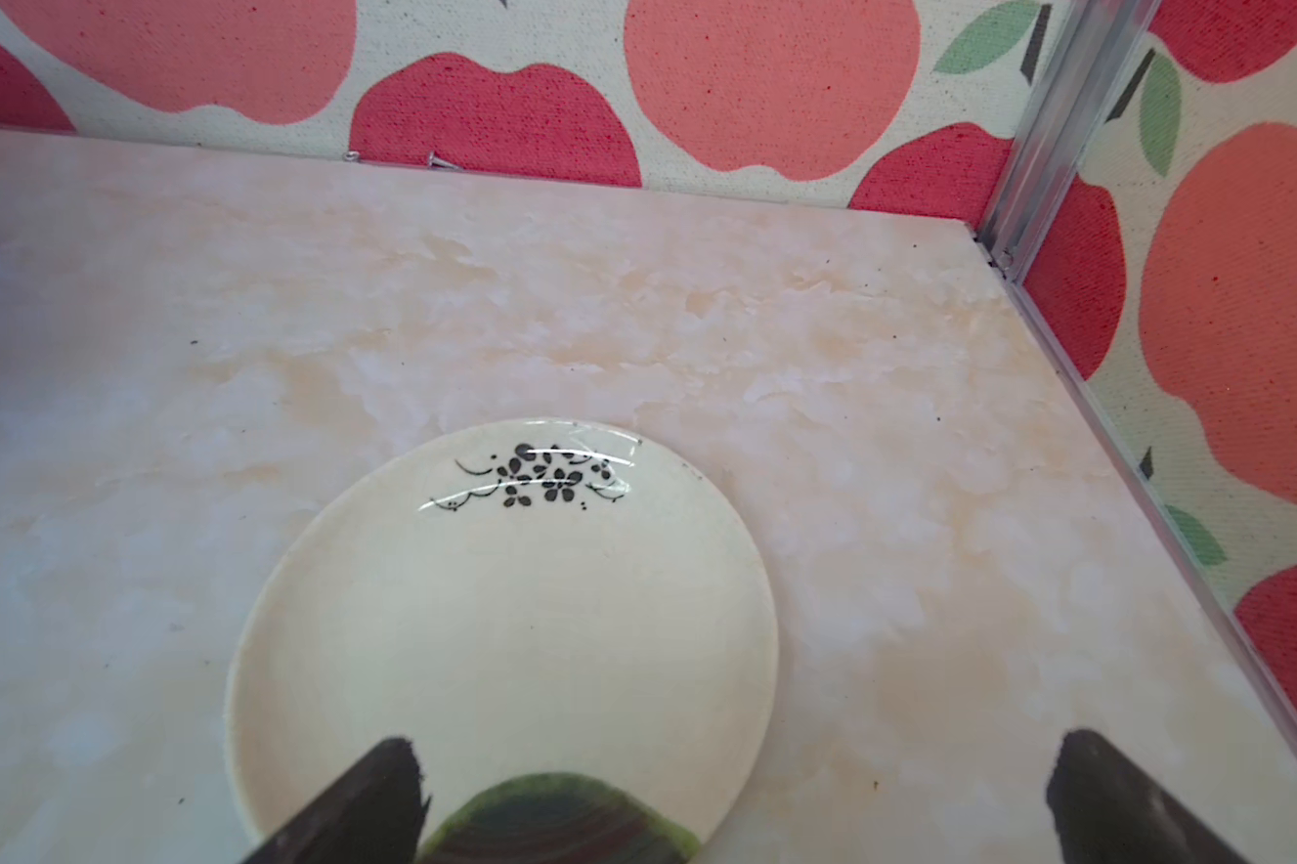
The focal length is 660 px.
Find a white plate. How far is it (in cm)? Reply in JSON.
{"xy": [521, 603], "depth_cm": 21.8}
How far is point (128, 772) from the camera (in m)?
0.170
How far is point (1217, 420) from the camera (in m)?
0.334
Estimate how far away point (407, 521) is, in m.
0.225
